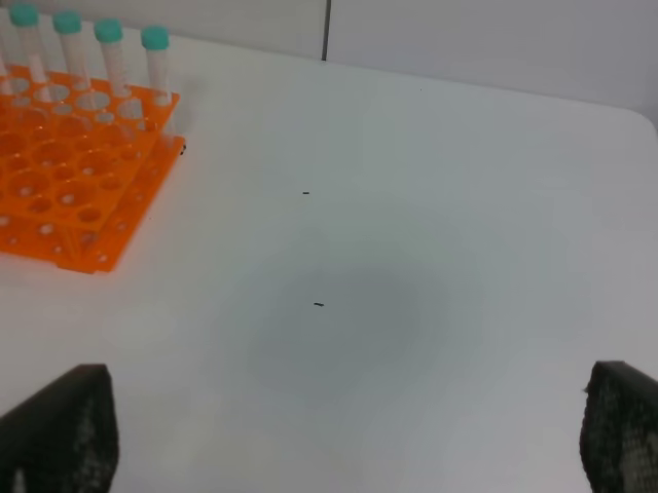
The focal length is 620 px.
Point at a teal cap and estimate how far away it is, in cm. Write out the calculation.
Pixel: (154, 35)
Edge pixels: (141, 38), (168, 38)
Size in pixels = 168 - 141 = 27 px
Actual size ~ 2.0 cm
Depth = focal length * actual size / size in pixels = 620 * 2.0 / 27 = 45.9 cm
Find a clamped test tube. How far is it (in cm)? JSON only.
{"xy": [24, 17], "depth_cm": 48.5}
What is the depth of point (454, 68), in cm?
69.0
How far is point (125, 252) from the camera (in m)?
0.494
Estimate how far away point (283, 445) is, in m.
0.399
